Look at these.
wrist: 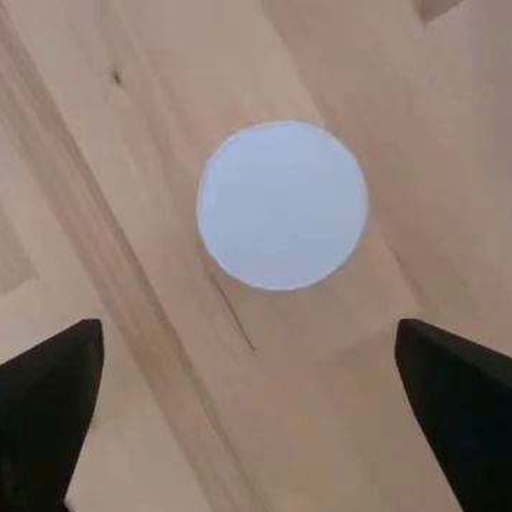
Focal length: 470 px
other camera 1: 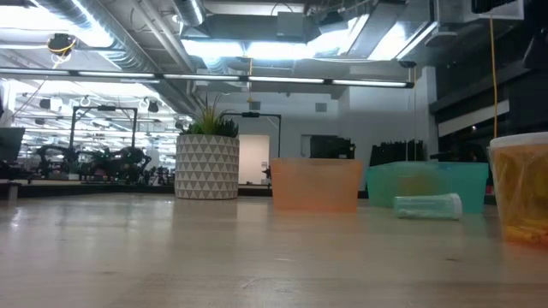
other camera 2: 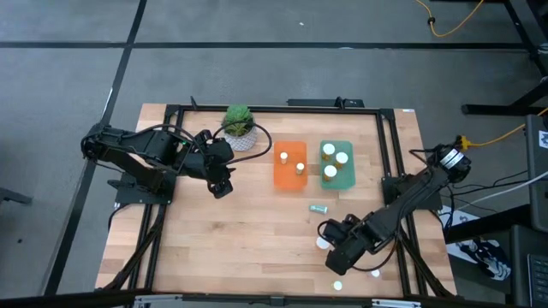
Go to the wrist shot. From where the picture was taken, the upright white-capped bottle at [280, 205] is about 12.4cm away.
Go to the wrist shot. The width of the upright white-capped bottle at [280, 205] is 4.5cm.
